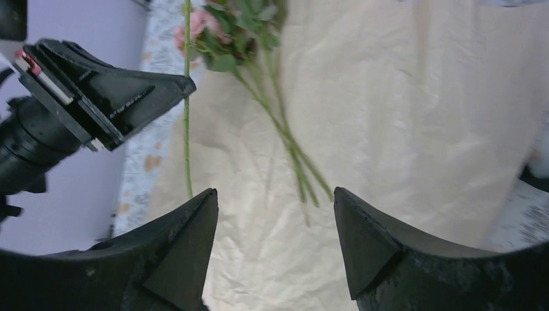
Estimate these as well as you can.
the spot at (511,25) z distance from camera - 10.7 in.
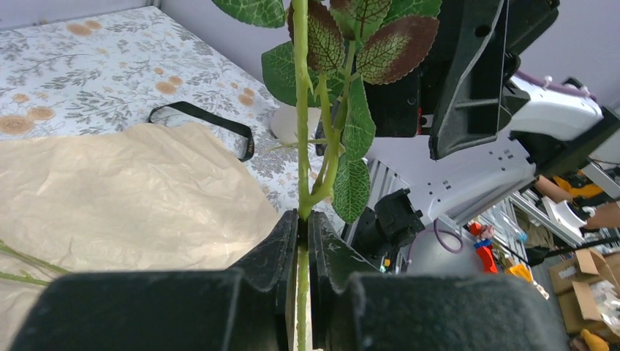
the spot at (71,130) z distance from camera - 19.0 in.
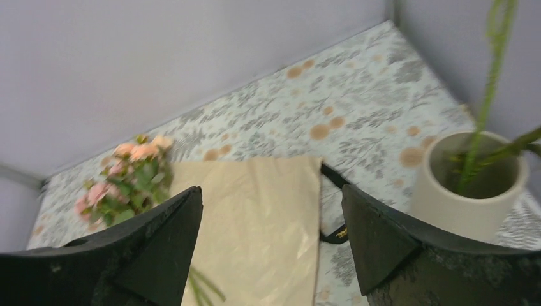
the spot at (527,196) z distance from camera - 15.0 in.
